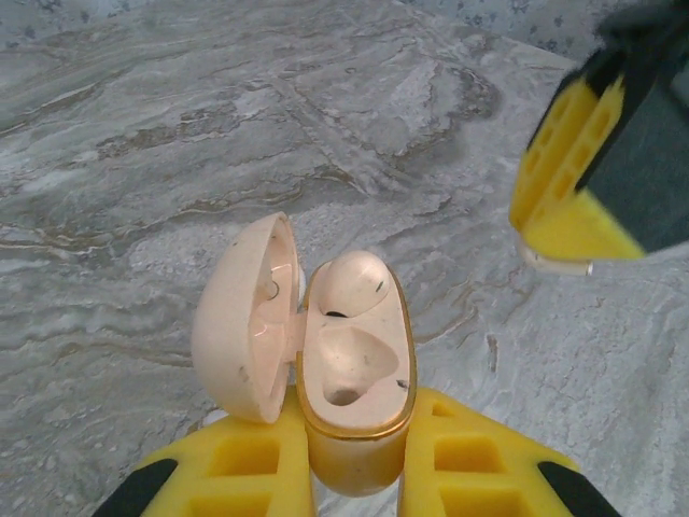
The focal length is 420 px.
A point one quarter of the way from the earbud seen at column 357, row 279 toward the lid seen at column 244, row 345 lies on which side of the earbud seen at column 357, row 279, right or left? Answer: Left
If I tell you to grab whichever is farther right in the image, which do you take, the lid or the earbud seen at column 357, row 279? Answer: The earbud
